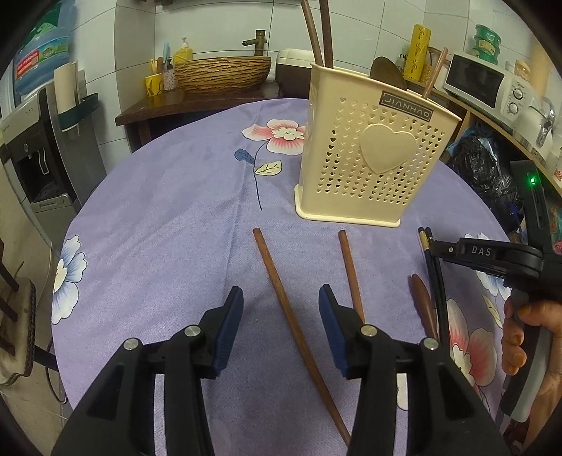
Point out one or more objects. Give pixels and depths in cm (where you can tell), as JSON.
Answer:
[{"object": "dark wooden spoon handle", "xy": [423, 301], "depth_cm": 16.4}, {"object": "water dispenser", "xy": [38, 147]}, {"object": "black bag", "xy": [481, 168]}, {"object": "stand", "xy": [374, 193], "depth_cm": 20.3}, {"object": "cream perforated utensil holder", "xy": [372, 151], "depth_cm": 16.4}, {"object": "microwave", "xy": [481, 84]}]

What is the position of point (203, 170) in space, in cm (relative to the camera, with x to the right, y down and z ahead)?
(-10.6, -8.9, 27.1)

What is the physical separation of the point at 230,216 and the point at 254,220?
0.083 feet

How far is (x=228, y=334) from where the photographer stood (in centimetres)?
8.6

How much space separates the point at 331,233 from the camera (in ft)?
0.72

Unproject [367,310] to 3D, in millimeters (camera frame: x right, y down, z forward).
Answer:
(75, 65, 168)

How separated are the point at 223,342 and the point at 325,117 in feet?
0.53

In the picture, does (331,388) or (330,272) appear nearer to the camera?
(331,388)

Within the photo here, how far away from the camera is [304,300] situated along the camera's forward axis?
170mm

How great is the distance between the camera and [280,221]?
0.22m

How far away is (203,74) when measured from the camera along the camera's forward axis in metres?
0.53

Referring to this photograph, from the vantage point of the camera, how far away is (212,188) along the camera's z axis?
0.810 feet

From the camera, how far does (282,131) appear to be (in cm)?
38.2

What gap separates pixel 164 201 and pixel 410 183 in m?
0.28

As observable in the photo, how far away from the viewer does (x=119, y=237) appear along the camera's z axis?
0.19m

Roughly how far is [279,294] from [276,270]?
0.02 metres

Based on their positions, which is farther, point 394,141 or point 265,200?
point 265,200

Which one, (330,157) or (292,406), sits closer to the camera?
(292,406)
